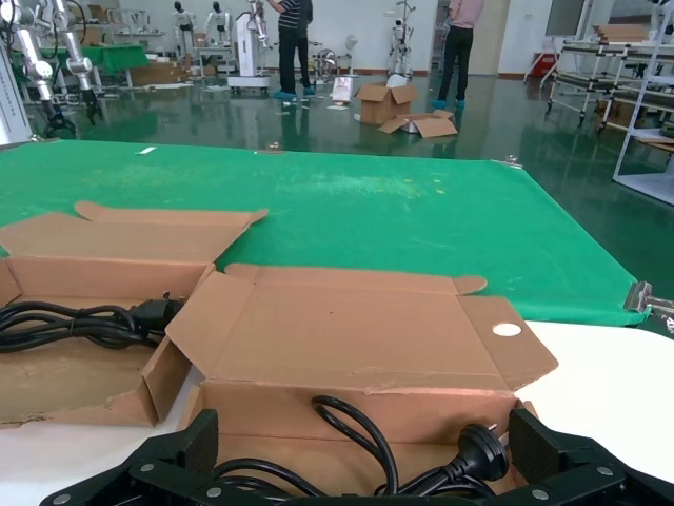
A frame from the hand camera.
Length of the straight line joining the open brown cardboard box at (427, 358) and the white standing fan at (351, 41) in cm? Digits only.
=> 675.8
